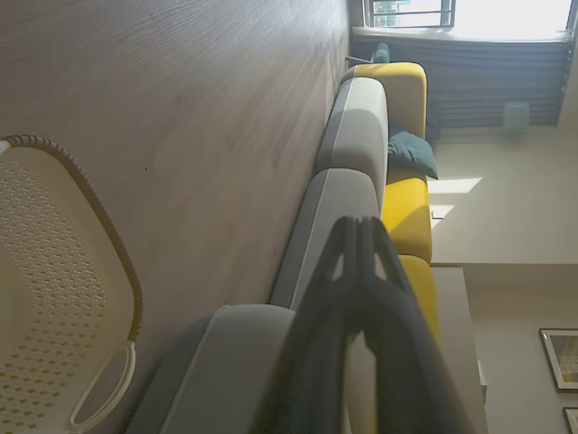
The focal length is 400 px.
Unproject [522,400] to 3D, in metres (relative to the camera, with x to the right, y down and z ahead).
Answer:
(1.131, 0.912, 1.846)

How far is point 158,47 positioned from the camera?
0.831 meters

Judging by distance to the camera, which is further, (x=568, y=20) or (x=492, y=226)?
(x=568, y=20)

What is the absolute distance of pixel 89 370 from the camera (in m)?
0.536

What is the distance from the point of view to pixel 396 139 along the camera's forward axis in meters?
2.595

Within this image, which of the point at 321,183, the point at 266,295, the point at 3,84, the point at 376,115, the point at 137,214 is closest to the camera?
the point at 3,84

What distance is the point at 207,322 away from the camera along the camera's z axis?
2.760ft

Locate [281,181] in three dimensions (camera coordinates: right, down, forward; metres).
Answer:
(-0.030, -0.138, 1.553)

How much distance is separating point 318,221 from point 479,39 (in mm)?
2426

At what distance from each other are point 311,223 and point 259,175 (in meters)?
0.361

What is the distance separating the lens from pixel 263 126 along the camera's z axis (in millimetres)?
1379

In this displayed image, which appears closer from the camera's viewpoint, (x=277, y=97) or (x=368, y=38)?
(x=277, y=97)

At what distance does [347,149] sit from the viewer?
1.961 metres

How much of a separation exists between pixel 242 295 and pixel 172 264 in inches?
14.53

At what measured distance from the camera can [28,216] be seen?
515mm

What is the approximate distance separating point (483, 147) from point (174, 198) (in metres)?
2.995

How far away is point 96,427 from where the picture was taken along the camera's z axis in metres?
0.730

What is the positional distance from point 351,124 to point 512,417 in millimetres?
1671

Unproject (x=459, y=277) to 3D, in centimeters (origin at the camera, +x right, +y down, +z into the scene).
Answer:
(100.2, 36.7, 227.7)

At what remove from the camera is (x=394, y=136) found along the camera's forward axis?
2.601m

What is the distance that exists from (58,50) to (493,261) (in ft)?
7.641

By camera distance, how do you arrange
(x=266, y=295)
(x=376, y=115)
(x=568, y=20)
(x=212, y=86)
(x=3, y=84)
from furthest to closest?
(x=568, y=20)
(x=376, y=115)
(x=266, y=295)
(x=212, y=86)
(x=3, y=84)

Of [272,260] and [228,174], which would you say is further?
[272,260]
